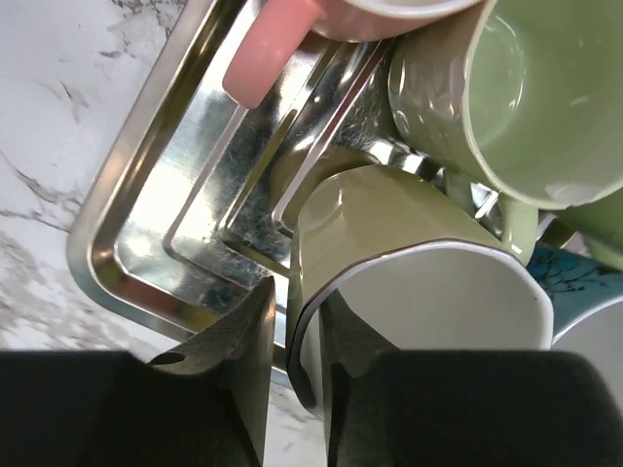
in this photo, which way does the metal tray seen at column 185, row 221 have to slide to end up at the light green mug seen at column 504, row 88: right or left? right
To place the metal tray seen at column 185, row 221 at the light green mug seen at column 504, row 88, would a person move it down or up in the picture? up
